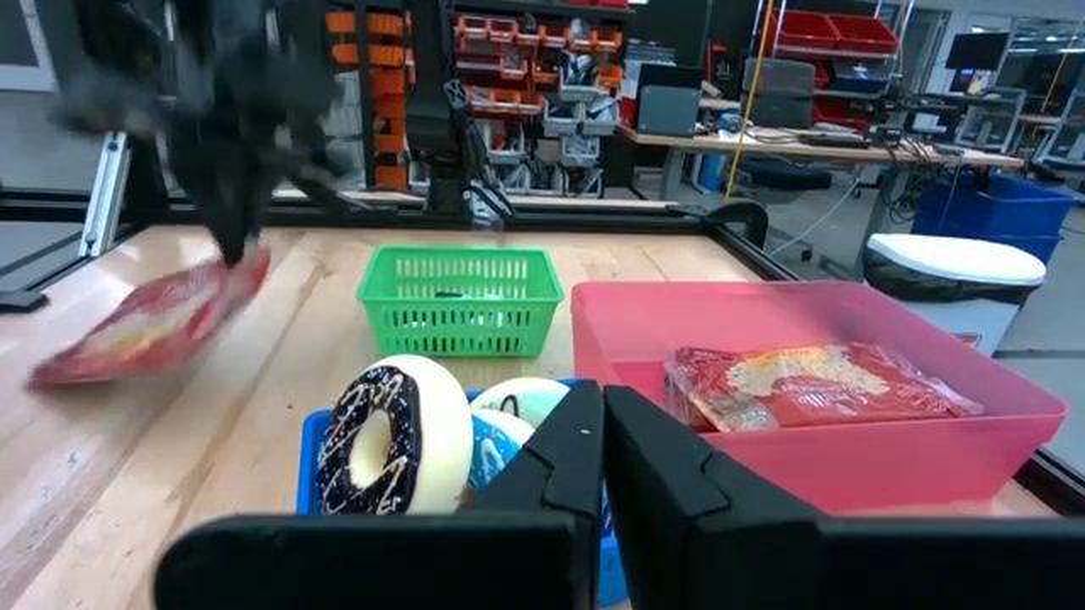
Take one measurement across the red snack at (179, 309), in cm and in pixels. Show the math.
Real size ≈ 14.5 cm
Endpoints: (87, 381), (260, 247)
Size in the image = √((260 - 87)² + (381 - 247)²) = 219 px
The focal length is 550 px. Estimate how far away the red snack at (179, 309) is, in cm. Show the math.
Distance from the camera = focal length · real size / size in the image = 550 · 14.5 / 219 = 36.4 cm
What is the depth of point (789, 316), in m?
0.460
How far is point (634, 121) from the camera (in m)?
2.397
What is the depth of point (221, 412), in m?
0.356
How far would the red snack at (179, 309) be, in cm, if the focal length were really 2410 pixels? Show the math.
Distance from the camera = focal length · real size / size in the image = 2410 · 14.5 / 219 = 159.6 cm
